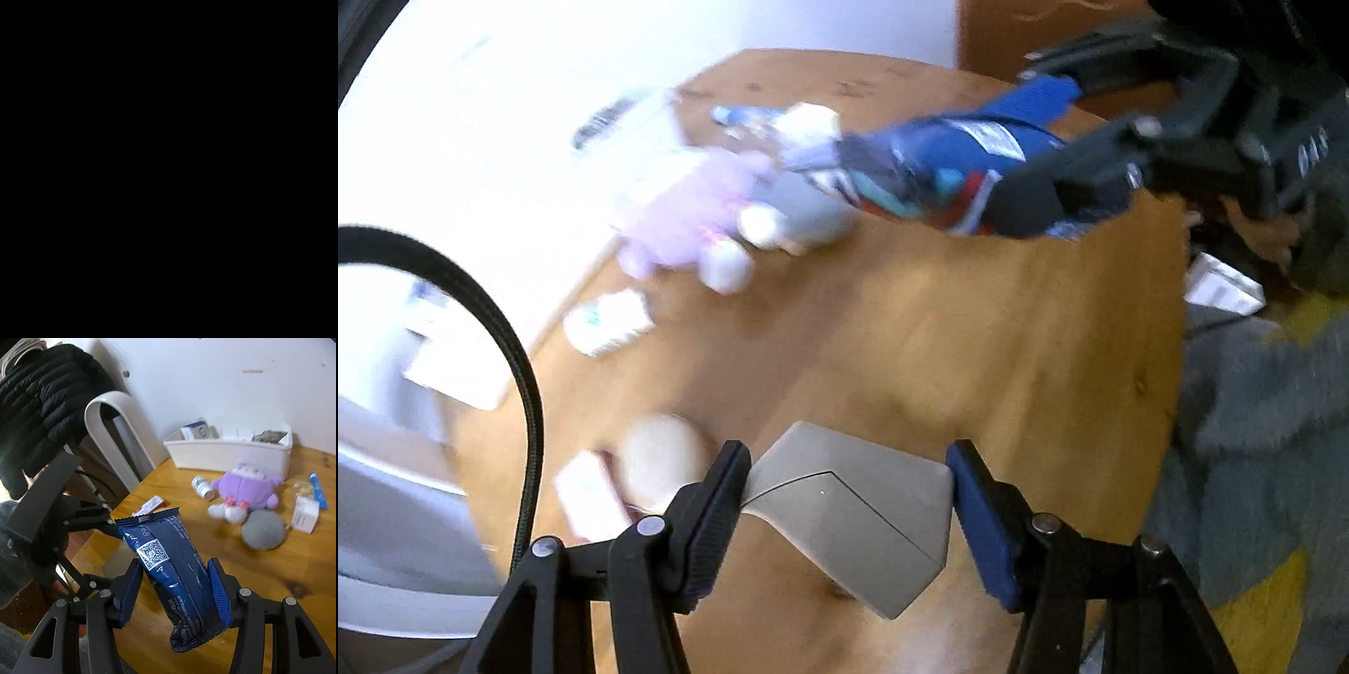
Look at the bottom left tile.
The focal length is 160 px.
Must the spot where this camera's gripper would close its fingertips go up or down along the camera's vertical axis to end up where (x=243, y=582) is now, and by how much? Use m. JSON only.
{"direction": "down", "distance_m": 0.051}

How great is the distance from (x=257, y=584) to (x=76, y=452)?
816 millimetres

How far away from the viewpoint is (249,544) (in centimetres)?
19.6

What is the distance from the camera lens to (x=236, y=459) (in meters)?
0.318

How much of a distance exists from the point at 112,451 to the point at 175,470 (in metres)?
0.313

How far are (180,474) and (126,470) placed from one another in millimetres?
338

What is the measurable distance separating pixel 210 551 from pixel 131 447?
888mm

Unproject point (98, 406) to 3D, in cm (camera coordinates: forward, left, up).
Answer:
(43.6, 24.2, 34.7)

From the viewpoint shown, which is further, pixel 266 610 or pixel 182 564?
pixel 182 564

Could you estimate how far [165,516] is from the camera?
0.122 meters

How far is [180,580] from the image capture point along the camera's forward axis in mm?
94

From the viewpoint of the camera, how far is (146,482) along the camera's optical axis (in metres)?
0.455

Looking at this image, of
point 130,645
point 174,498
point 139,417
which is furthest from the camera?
point 139,417

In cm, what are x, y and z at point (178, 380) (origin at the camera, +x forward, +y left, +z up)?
(47.6, -3.4, 48.7)

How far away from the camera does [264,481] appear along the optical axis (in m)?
0.211

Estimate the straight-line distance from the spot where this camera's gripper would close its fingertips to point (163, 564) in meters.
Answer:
0.030

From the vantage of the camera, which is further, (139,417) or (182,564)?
(139,417)

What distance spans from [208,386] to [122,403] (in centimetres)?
30.4

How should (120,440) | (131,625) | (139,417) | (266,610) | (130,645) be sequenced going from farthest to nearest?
(120,440) > (139,417) > (131,625) > (130,645) > (266,610)

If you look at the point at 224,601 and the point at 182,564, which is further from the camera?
the point at 182,564

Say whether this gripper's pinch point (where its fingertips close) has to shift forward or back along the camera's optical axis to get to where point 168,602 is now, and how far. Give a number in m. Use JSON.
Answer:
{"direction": "back", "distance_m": 0.034}

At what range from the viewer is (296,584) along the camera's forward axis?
5.37 inches

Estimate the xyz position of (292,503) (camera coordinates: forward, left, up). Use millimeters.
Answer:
(219, -219, 8)

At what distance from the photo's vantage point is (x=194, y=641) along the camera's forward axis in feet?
0.268

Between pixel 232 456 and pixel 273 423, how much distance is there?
0.258m

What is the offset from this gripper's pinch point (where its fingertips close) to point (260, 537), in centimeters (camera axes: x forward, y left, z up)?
(6.4, -12.0, 0.4)

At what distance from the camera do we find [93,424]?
19.04 inches
